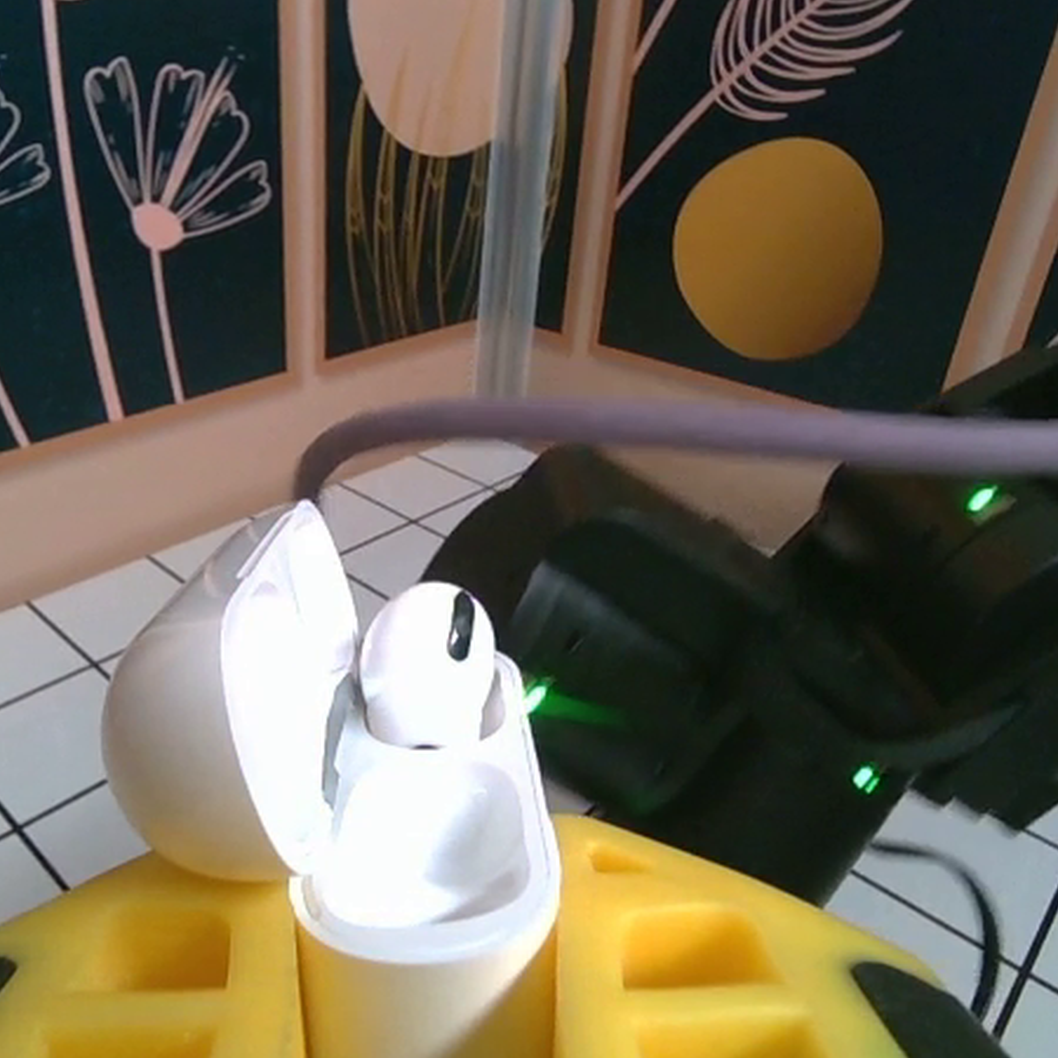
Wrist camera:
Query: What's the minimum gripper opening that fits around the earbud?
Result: 16 mm
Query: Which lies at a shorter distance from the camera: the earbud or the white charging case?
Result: the white charging case
